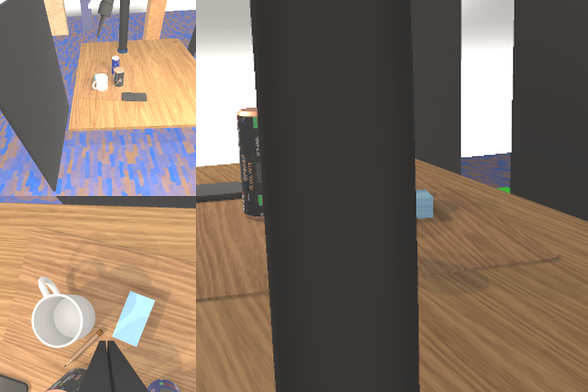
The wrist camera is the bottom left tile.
> What distance separates the mug at <61, 316> from the camera?
About 472 millimetres from the camera.
> The block at <133, 318> is how far from the camera?
That's 431 millimetres.
> From this vantage point, how far off is the spot at pixel <15, 391>?
I'd say 480 millimetres.
> Does the spot at pixel <143, 224> sit beyond the 340 millimetres mark from the camera? (Y/N)
Y.
> Straight-line distance, the pencil at <84, 347> to the block at <133, 318>?
The distance is about 94 millimetres.
> From the camera, how far is the pencil at <84, 347>?
Depth: 459 millimetres.
